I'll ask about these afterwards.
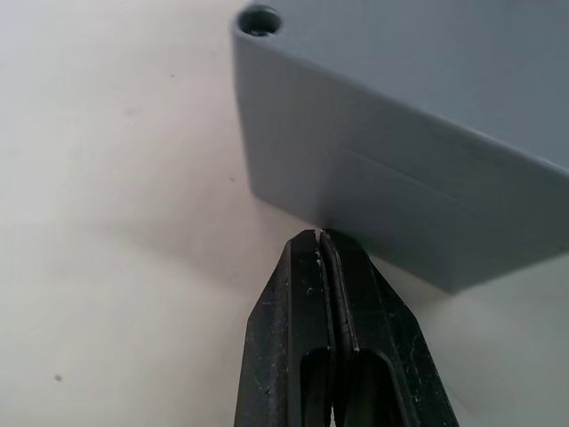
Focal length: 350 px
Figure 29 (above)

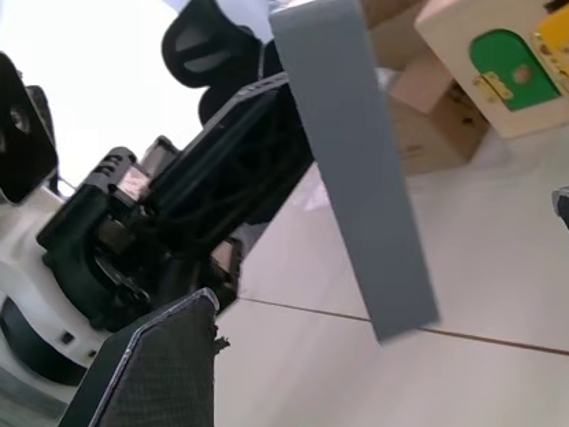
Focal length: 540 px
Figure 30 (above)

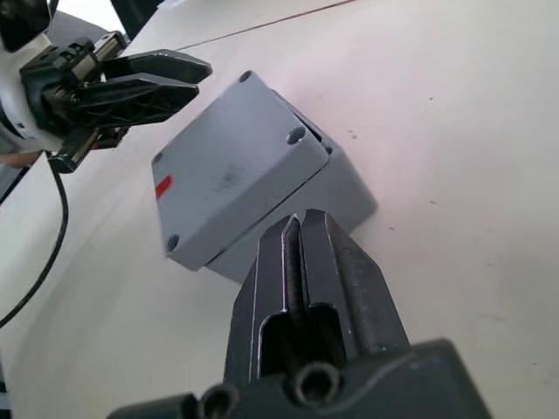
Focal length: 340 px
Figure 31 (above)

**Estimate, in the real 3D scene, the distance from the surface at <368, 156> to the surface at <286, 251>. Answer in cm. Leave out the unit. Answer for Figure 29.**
3.0

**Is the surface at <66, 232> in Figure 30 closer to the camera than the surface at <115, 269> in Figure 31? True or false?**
True

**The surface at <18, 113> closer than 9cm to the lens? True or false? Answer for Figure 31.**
False

